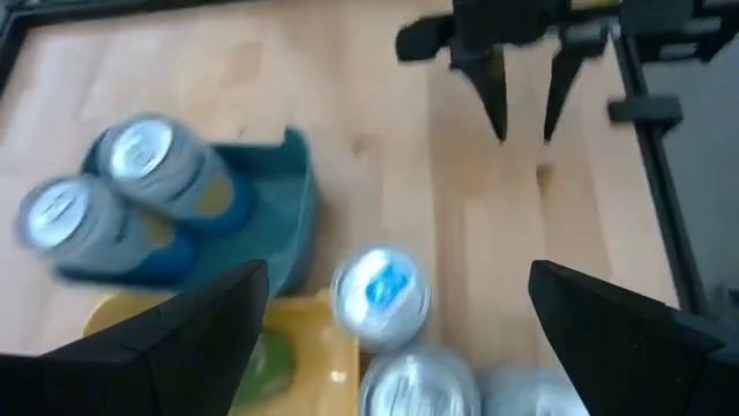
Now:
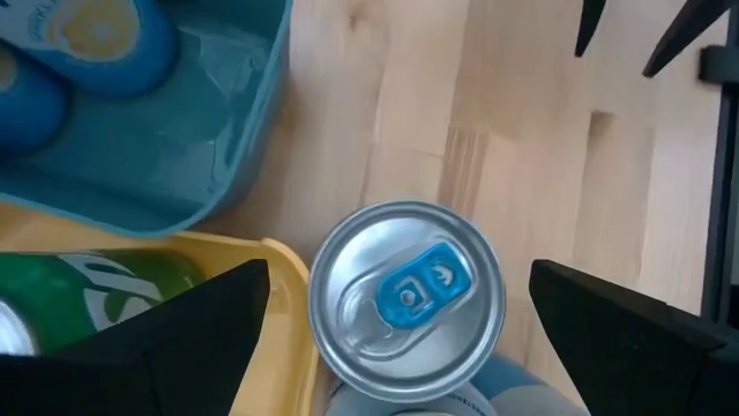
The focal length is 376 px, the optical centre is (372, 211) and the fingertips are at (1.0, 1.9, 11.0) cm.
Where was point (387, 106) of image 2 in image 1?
[389, 201]
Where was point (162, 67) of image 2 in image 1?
[245, 211]
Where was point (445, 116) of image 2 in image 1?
[429, 197]
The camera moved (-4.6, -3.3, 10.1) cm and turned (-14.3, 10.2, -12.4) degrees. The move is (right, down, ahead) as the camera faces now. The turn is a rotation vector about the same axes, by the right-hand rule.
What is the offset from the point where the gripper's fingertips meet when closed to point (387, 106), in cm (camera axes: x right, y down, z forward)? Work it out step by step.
Same point in image 1: (389, 201)
Lens distortion: small
Corrected for the turn = (389, 201) rotated by (14.3, -10.2, 12.4) degrees = (334, 101)
Disparity in x = 334 - 387 = -53 px
Pixels from centre = 334 - 372 = -38 px
Depth = (focal length * move right - pixels from centre * move ahead) / disparity = (376 * (-4.6) - (-38) * 10.1) / (-53) = (-1729.6 - (-383.8)) / (-53) = -1345.8 / (-53) = 25.4 cm
Right of the camera = (x - centre x) * depth / focal length = (387 - 372) * 25.4 / 376 = 1.0 cm
Down from the camera = (y - centre y) * depth / focal length = (106 - 211) * 25.4 / 376 = -7.1 cm
Offset = (right, down, depth) - fingertips = (1.0, -7.1, 25.4) - (1.0, 1.9, 11.0) = (0.0, -9.0, 14.4) cm
Is that point where the fingertips would close? no
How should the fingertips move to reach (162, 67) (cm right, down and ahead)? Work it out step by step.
Same point in image 1: (245, 211)
Lens distortion: small, but the shift is too small to rely on once the turn is undone
Estimated depth ~ 22.9 cm
Right of the camera ~ -13.0 cm
Down from the camera ~ -8.9 cm
Offset = (right, down, depth) - fingertips = (-13.0, -8.9, 22.9) - (1.0, 1.9, 11.0) = (-14.0, -10.8, 11.9) cm
Is that point where the fingertips would close? no
